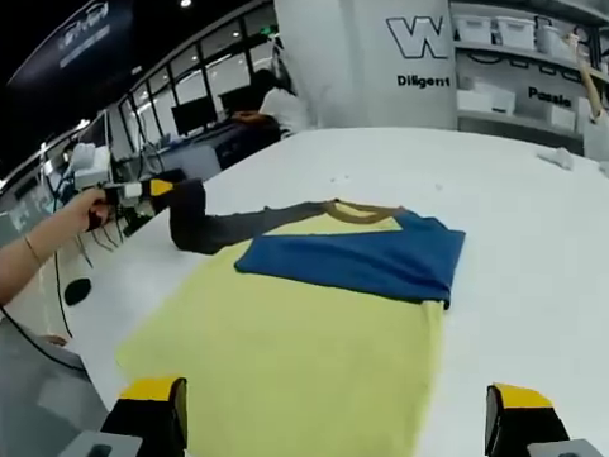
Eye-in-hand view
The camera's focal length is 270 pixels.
Q: Please estimate how far the yellow shirt located at 304,337 lies from the tan collar located at 351,210.
(A) 480 mm
(B) 250 mm
(C) 130 mm
(D) 68 mm
A: (B)
Q: Tell me how much more distant the tan collar located at 351,210 is than the yellow shirt located at 304,337.
(A) 191 mm
(B) 373 mm
A: (A)
Q: Compute the depth of the dark grey sleeve located at 229,225 in camera coordinates.
(A) 495 mm
(B) 238 mm
(C) 1029 mm
A: (A)
Q: Depth reading at the point at 372,65?
(A) 2242 mm
(B) 6595 mm
(C) 1307 mm
(D) 3846 mm
A: (A)
Q: please estimate depth for the point at 441,76
(A) 6790 mm
(B) 3668 mm
(C) 1981 mm
(D) 12569 mm
A: (C)
Q: Next, the distance between the dark grey sleeve located at 229,225 and the point at 165,175.
(A) 605 mm
(B) 2429 mm
(C) 302 mm
(D) 1212 mm
A: (B)
